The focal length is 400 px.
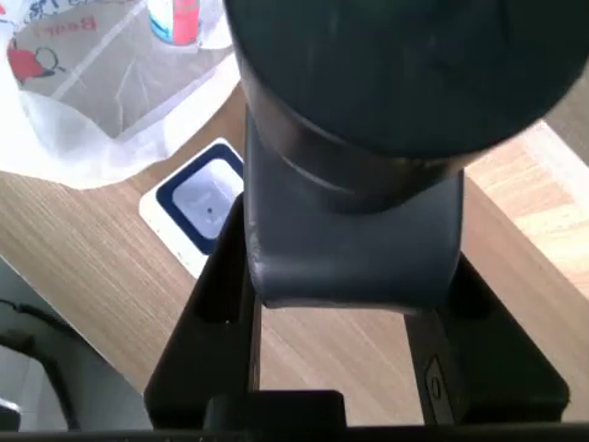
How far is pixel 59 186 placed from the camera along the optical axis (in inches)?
15.89

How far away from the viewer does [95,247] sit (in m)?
0.40

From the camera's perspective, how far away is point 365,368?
0.46m

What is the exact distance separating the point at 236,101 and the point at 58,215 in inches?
8.95

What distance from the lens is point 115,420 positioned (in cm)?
100.1

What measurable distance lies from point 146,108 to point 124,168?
7.0cm

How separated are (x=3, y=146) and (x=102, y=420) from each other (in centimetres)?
87.9

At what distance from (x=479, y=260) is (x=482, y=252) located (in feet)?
0.04

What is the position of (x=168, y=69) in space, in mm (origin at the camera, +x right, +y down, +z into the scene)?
(-133, -160, 422)

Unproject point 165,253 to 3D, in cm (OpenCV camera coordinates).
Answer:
(-13.5, 3.4, 42.0)

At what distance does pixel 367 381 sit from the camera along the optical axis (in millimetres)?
459

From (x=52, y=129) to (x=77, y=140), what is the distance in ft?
0.08

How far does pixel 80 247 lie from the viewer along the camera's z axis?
0.40 m

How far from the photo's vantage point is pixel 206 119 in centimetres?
44.5

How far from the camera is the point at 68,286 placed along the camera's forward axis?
0.39 meters

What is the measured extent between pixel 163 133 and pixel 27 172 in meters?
0.13

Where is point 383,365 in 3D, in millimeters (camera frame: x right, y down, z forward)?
(103, 167, 467)

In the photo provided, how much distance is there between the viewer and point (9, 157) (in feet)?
1.17
